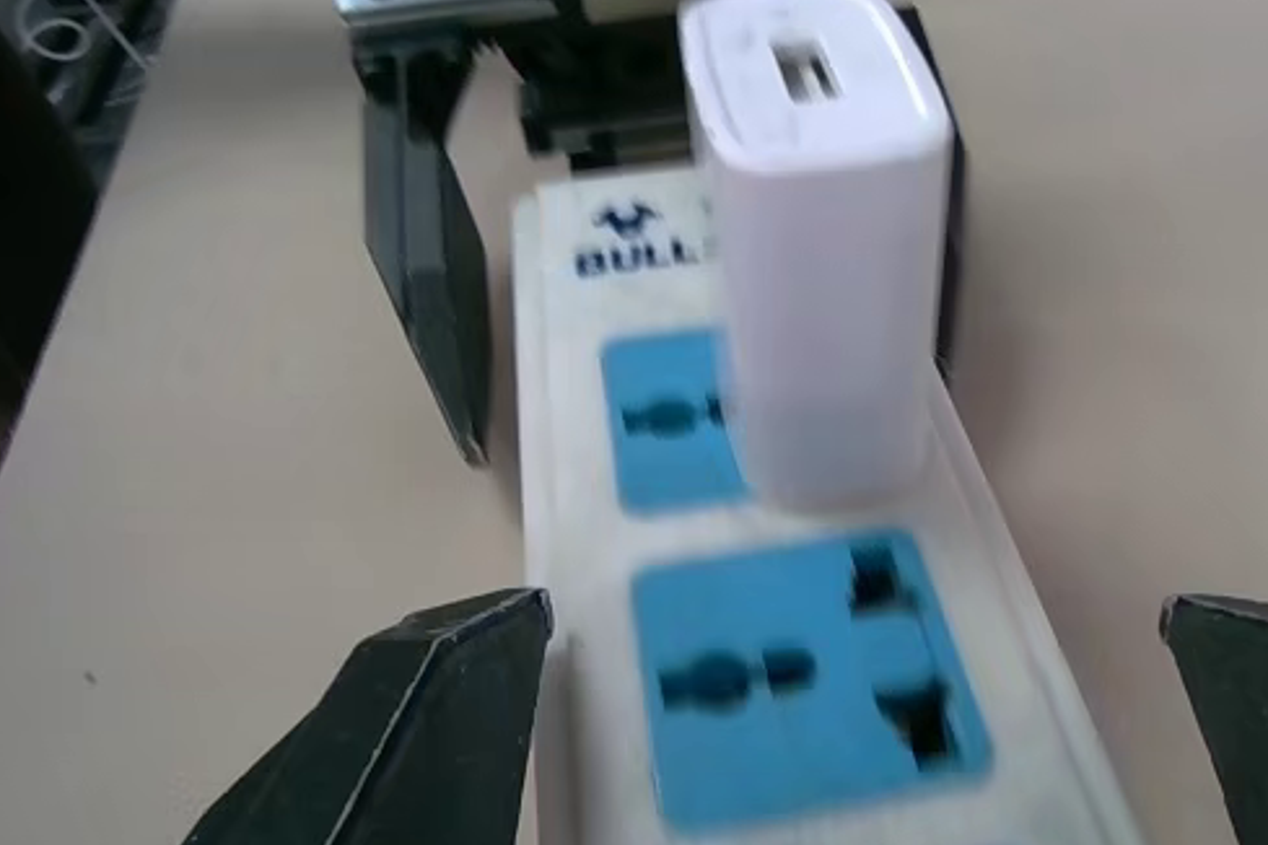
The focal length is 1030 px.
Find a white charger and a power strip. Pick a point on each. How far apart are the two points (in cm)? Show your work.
White charger: pixel (820, 115), depth: about 10.5 cm
Power strip: pixel (836, 828), depth: about 10.0 cm
Offset in the image plane: about 7.2 cm
Depth offset = 10.5 - 10.0 = 0.5 cm
Straight-line distance = sqrt(offset in the image plane^2 + depth offset^2) = sqrt(7.2^2 + 0.5^2) = 7.2 cm
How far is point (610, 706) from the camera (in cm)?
10.8
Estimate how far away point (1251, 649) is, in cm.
8.8
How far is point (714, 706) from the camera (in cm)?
11.3
